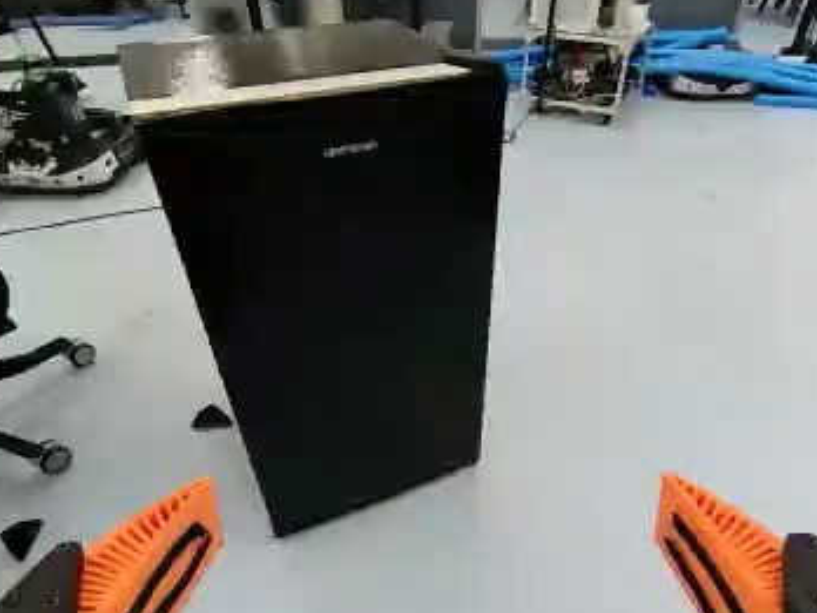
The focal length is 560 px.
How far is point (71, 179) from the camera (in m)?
2.248
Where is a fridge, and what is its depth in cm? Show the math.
Location: (332, 290)
Edge pixels: (192, 294), (499, 190)
Span in pixels = √((499 − 192)² + (294 − 190)²) = 324 px
Physical span ≈ 44.7 cm
Distance from the camera = focal length × physical span / span in pixels = 560 × 44.7 / 324 = 77.3 cm
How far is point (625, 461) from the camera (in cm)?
123.4
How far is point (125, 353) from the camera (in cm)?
151.9
